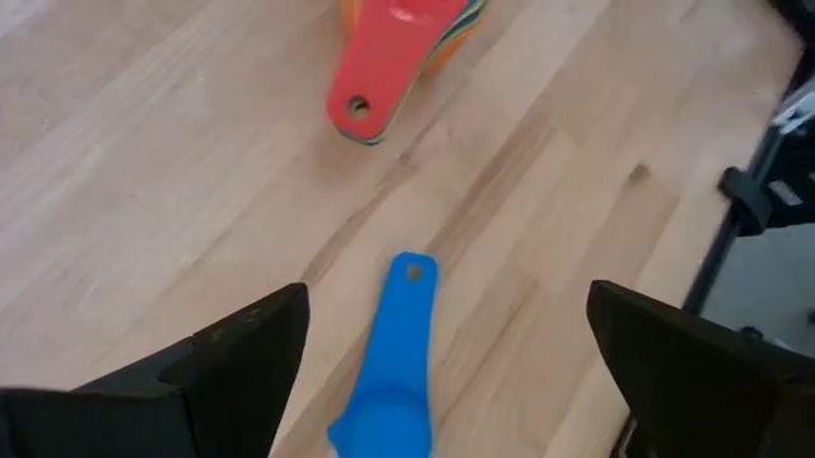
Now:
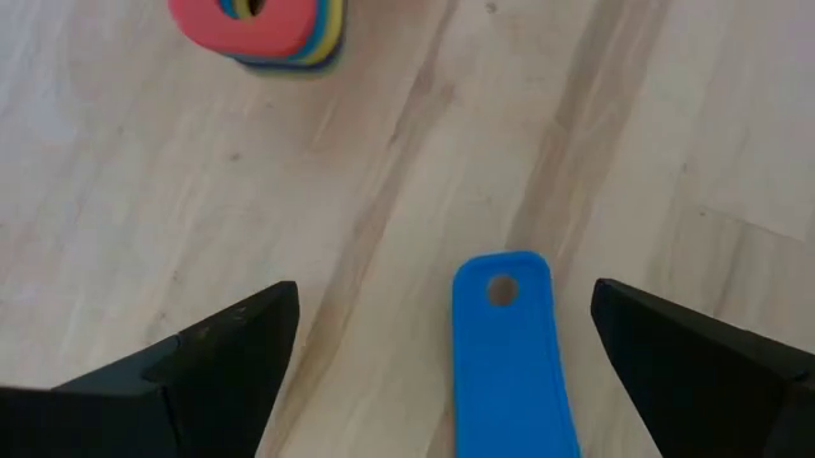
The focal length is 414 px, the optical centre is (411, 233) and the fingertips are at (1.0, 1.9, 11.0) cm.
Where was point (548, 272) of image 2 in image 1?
[438, 272]
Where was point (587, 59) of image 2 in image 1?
[488, 174]
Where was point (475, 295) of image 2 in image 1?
[401, 271]
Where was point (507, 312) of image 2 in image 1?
[414, 284]
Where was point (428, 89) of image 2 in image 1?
[406, 163]
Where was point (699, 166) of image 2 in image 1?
[524, 245]
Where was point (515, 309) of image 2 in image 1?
[418, 284]
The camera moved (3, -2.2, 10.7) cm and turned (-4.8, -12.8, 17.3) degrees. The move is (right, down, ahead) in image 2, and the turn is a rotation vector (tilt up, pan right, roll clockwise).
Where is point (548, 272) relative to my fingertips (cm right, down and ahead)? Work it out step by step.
In image 1: (438, 272)
Lens distortion: small
With the camera's turn undone = (438, 272) rotated by (4.8, 12.8, -17.3) degrees = (538, 214)
Parallax in y = 214 - 272 = -58 px
Pixels from centre = 214 - 233 = -19 px
Depth = (focal length · move down - pixels from centre · move ahead) / parallax = (414 · (-2.2) - (-19) · 10.7) / (-58) = (-910.8 - (-203.3)) / (-58) = -707.5 / (-58) = 12.2 cm
Right of the camera = (x - centre x) · depth / focal length = (548 - 411) · 12.2 / 414 = 4.0 cm
Down from the camera = (y - centre y) · depth / focal length = (272 - 233) · 12.2 / 414 = 1.1 cm
From the fingertips = (right, down, depth) - fingertips = (4.0, 1.1, 12.2) - (1.0, 1.9, 11.0) = (3.0, -0.8, 1.2) cm
Between the fingers? maybe
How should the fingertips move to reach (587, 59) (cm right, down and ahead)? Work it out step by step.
In image 1: (488, 174)
Lens distortion: small
With the camera's turn undone = (488, 174) rotated by (4.8, 12.8, -17.3) degrees = (561, 97)
Parallax in y = 97 - 59 = 38 px
Pixels from centre = 97 - 233 = -136 px
Depth = (focal length · move down - pixels from centre · move ahead) / parallax = (414 · (-2.2) - (-136) · 10.7) / 38 = (-910.8 - (-1455.2)) / 38 = 544.4 / 38 = 14.3 cm
Right of the camera = (x - centre x) · depth / focal length = (587 - 411) · 14.3 / 414 = 6.1 cm
Down from the camera = (y - centre y) · depth / focal length = (59 - 233) · 14.3 / 414 = -6.0 cm
From the fingertips = (right, down, depth) - fingertips = (6.1, -6.0, 14.3) - (1.0, 1.9, 11.0) = (5.1, -7.9, 3.3) cm
Between the fingers? no
